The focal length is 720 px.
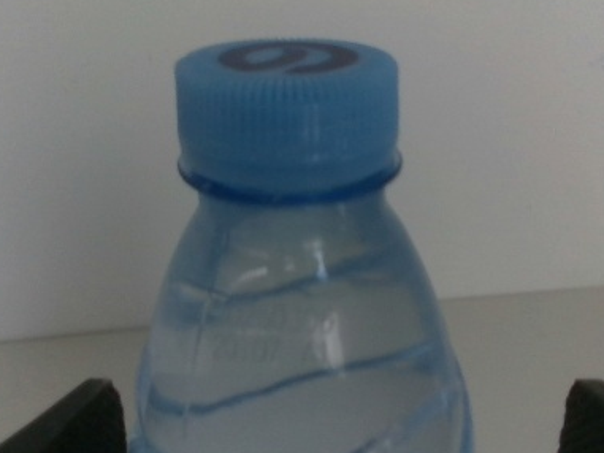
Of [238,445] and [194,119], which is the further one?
[194,119]

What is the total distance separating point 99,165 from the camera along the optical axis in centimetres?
29.4

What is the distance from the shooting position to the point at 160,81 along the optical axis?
282 mm

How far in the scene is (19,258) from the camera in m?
0.31

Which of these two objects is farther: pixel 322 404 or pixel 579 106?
pixel 579 106

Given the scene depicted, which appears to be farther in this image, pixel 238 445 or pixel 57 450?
pixel 238 445

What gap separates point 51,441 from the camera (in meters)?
0.09

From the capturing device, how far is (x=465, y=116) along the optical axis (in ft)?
1.00

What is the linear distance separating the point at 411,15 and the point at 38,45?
142mm

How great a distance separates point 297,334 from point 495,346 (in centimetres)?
8.7

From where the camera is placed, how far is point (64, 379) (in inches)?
11.71

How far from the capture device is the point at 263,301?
323 millimetres

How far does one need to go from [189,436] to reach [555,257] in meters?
0.19

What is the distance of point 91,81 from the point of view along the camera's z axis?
279mm

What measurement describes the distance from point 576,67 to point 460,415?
15.1cm

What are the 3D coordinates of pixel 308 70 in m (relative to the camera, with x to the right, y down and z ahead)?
(0.003, -0.063, 0.288)

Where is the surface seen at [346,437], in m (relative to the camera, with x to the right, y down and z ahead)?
(0.016, 0.077, 0.261)
